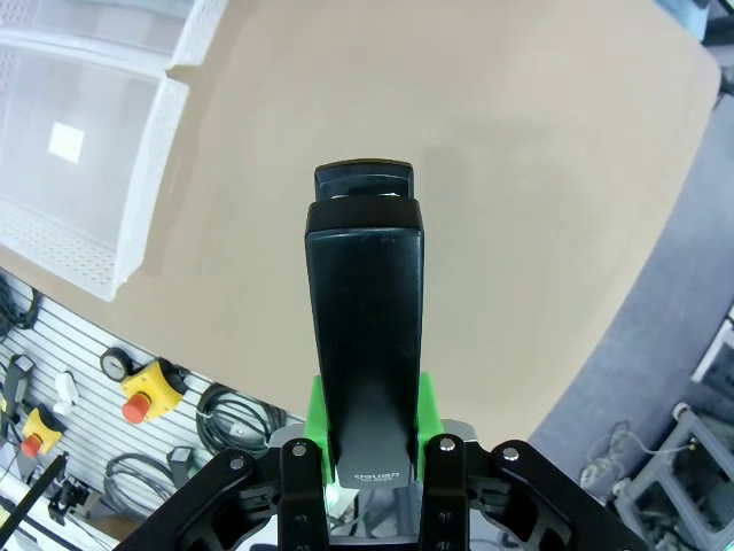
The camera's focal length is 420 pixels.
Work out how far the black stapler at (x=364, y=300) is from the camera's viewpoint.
~9.8 centimeters
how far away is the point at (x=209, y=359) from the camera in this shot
~44.4 centimeters
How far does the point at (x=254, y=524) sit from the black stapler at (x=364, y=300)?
~7.1 centimeters
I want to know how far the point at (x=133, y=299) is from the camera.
~42.0 centimeters
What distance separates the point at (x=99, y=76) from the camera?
~33.0 centimeters
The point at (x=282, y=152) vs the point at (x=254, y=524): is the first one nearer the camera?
no
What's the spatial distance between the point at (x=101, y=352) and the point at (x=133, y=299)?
~29.3 centimeters
